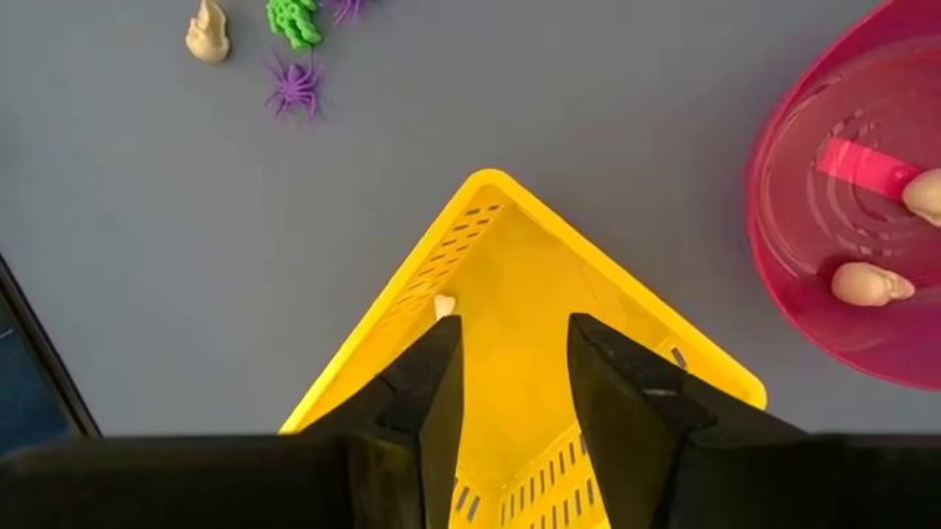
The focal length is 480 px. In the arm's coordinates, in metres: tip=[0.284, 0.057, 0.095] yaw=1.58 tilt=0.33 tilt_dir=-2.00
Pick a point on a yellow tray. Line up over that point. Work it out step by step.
Yellow tray: pixel (500, 279)
Spot straight below the gripper: (562, 258)
Gap right in the picture ≈ -0.026 m
Gap up in the picture ≈ -0.012 m
Picture right, in the arm's axes = (cos(yaw), sin(yaw)) = (cos(1.58), sin(1.58)) = (-0.009, 1.000)
Picture up, in the arm's axes = (-sin(yaw), cos(yaw)) = (-1.000, -0.009)
Move = gap right × picture right + gap up × picture up = -0.026 × (-0.009, 1.000) + (-0.012) × (-1.000, -0.009) = (0.012, -0.026) m
Goal = tip + move = (0.284, 0.057) + (0.012, -0.026) = (0.296, 0.031) m
Distance to move = √(0.012² + (-0.026)²) = 0.029 m
Lined up to begin with (within 0.02 m)? 0.029 ≥ 0.02, so no
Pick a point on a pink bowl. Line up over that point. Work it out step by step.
Pink bowl: pixel (852, 221)
Spot straight below the gripper: (562, 258)
Gap right in the picture ≈ 0.101 m
Gap up in the picture ≈ 0.019 m
Picture right, in the arm's axes = (cos(yaw), sin(yaw)) = (cos(1.58), sin(1.58)) = (-0.009, 1.000)
Picture up, in the arm's axes = (-sin(yaw), cos(yaw)) = (-1.000, -0.009)
Move = gap right × picture right + gap up × picture up = 0.101 × (-0.009, 1.000) + 0.019 × (-1.000, -0.009) = (-0.020, 0.101) m
Goal = tip + move = (0.284, 0.057) + (-0.020, 0.101) = (0.264, 0.158) m
Distance to move = √((-0.020)² + 0.101²) = 0.103 m
Lined up to begin with (within 0.02 m)? 0.103 ≥ 0.02, so no
